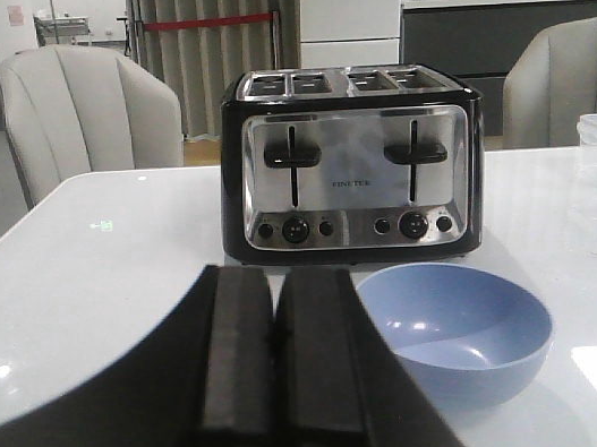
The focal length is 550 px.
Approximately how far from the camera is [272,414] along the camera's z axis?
77mm

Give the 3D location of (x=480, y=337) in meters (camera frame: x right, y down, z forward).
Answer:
(0.140, 0.087, 0.444)

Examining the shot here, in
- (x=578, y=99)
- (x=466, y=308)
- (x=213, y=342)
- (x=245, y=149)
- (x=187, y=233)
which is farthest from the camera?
(x=578, y=99)

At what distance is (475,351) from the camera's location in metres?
0.440

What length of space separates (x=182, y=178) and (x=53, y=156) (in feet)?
2.591

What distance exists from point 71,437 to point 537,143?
1823 mm

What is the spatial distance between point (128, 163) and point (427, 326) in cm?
144.3

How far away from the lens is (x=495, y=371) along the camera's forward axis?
0.342m

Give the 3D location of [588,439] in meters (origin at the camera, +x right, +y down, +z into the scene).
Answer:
(0.180, 0.134, 0.366)

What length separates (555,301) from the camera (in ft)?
1.708

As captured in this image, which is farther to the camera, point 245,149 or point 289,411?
point 245,149

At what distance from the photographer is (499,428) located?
0.378m

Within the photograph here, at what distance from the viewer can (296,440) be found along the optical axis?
0.073m

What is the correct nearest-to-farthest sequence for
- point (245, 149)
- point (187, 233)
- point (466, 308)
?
point (466, 308) < point (245, 149) < point (187, 233)

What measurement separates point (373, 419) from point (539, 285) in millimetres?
522

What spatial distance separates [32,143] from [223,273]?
1523 mm

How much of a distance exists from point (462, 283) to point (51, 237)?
507 millimetres

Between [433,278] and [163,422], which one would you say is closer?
[163,422]

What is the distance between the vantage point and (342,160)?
1.772 ft

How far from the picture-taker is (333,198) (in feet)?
1.824

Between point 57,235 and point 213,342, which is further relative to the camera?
point 57,235

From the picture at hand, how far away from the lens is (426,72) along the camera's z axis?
652 mm

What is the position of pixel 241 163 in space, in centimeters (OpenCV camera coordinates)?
(-5.5, -5.9, 53.8)
